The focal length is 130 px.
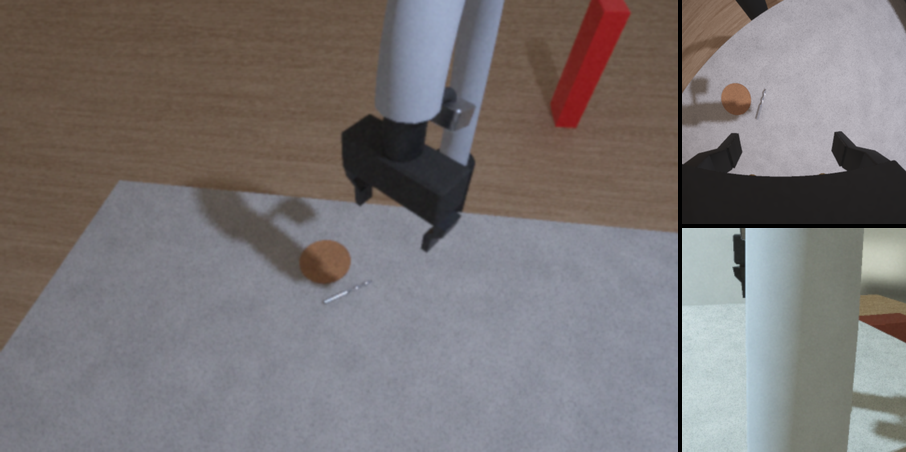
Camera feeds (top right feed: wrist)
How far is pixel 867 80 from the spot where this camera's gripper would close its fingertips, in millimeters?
327

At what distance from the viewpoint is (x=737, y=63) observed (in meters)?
0.296

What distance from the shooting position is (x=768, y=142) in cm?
37.1

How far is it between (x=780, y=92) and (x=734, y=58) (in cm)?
15.5

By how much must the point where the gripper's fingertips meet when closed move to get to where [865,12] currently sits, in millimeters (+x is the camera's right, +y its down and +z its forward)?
(226, -326, 140)

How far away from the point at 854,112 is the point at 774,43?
29.5cm

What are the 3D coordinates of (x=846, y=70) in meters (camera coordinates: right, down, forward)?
(0.142, -0.111, 0.316)

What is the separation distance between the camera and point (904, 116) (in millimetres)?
375

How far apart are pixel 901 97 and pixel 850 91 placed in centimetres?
22.8

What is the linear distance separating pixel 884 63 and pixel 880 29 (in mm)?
112

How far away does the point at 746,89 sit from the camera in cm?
31.5

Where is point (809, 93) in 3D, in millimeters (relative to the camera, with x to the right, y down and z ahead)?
(42, -49, 331)

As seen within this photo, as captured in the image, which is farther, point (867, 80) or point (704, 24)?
point (704, 24)

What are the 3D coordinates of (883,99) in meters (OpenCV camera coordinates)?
(0.293, -0.041, 0.347)

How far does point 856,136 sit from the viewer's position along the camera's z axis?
382mm

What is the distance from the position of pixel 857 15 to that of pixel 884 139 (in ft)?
1.412

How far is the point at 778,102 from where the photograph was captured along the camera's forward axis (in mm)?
335

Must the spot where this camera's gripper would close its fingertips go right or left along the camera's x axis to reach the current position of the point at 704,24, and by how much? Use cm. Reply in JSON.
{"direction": "left", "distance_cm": 92.2}

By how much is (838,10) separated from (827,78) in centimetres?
20.5

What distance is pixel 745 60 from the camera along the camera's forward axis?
0.967 ft

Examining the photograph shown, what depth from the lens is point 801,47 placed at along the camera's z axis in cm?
29.3

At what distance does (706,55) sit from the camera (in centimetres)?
101.2

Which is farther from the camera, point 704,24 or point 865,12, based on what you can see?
point 704,24
